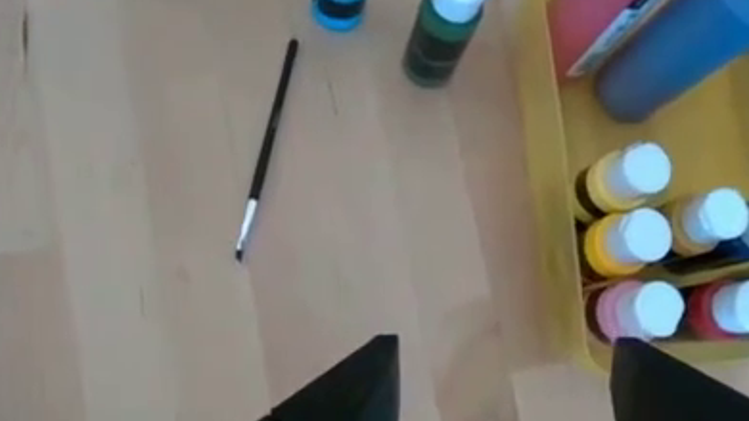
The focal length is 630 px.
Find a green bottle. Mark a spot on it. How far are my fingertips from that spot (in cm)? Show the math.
Where the fingertips would meet: pixel (515, 365), depth ≈ 10.9 cm
Green bottle: pixel (451, 4), depth ≈ 31.5 cm
Ahead = object depth − fingertip depth = 31.5 − 10.9 = 20.6 cm
Right of the fingertips ≈ -1.2 cm
Down from the fingertips ≈ -14.7 cm
Total distance = √(ahead² + right² + down²) = √(20.6² + (-1.2)² + (-14.7)²) = 25.3 cm
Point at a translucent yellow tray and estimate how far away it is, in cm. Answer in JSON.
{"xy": [740, 134], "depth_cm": 45.1}
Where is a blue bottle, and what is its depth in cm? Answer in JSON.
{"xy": [736, 2], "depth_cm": 29.9}
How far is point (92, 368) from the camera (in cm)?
33.2
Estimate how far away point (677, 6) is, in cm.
32.9
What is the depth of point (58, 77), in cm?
35.0
